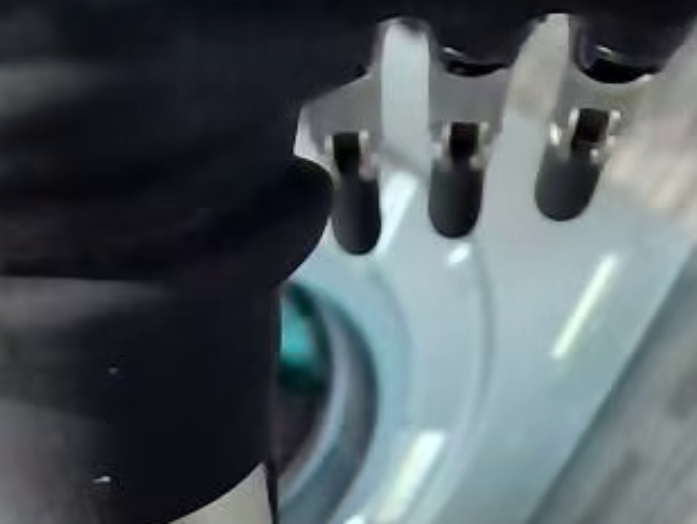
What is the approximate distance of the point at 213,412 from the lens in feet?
0.20

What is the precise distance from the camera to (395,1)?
7.6cm

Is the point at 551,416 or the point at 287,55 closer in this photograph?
the point at 287,55

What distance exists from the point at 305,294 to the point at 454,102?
28.6 cm

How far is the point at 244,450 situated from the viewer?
67mm

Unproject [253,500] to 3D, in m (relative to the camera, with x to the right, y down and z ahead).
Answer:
(-0.010, 0.024, 0.069)

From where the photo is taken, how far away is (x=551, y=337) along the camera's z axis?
56.0 centimetres

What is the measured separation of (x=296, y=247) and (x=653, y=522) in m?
0.72

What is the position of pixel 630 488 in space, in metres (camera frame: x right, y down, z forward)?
(0.301, 0.243, 0.678)

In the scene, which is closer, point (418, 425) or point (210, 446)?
point (210, 446)

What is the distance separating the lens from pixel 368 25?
0.07 metres

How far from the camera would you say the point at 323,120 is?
0.492 feet

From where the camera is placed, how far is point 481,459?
1.884 feet

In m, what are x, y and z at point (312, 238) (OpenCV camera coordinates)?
(-0.003, -0.002, 0.065)

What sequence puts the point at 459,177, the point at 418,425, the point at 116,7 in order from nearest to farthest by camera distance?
the point at 116,7
the point at 459,177
the point at 418,425

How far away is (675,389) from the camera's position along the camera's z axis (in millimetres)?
660

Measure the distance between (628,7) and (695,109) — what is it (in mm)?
712

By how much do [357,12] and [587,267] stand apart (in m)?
0.52

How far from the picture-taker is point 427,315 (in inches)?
18.61

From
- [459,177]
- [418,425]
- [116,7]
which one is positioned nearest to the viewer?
[116,7]

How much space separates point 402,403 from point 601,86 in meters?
0.38
